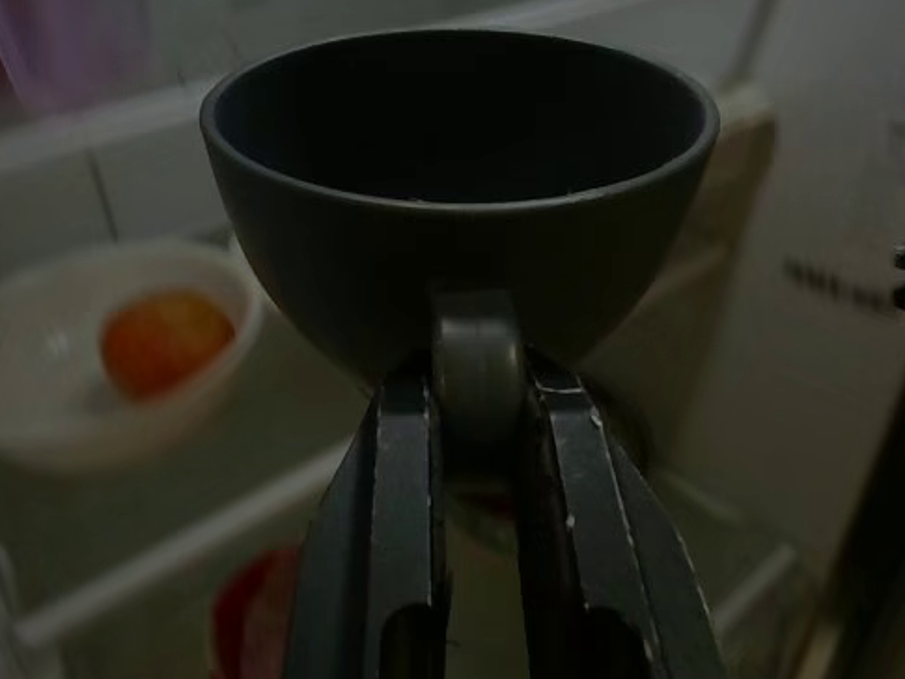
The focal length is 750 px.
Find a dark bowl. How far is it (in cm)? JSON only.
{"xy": [398, 168], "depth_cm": 19.4}
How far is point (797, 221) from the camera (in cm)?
46.9
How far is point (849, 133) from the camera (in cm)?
42.7
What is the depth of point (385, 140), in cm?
19.2
